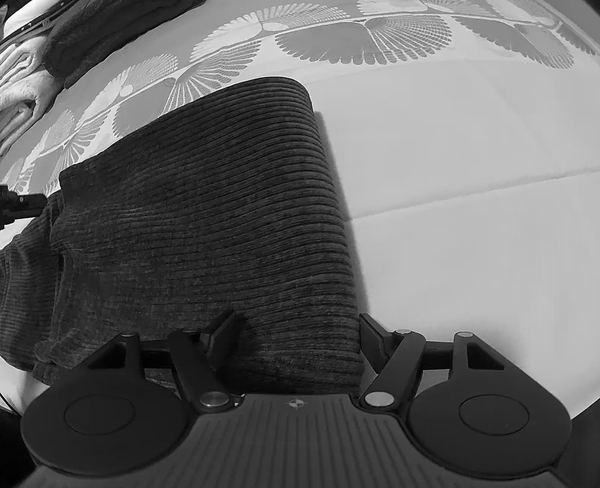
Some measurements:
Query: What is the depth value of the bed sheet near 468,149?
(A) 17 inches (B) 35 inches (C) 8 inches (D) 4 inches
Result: C
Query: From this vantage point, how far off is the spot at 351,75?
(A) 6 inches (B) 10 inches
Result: B
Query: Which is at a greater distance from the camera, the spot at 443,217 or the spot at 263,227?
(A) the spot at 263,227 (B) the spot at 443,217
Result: B
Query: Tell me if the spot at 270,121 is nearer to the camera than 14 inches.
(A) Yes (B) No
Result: A
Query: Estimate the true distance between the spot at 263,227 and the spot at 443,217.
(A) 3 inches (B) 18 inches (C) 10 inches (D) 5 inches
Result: D
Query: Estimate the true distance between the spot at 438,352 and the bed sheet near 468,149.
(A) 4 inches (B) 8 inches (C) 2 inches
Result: B
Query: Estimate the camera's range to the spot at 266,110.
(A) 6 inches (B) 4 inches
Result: A
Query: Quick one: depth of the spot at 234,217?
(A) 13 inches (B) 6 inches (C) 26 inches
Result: B
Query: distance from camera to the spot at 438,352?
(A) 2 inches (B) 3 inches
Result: B
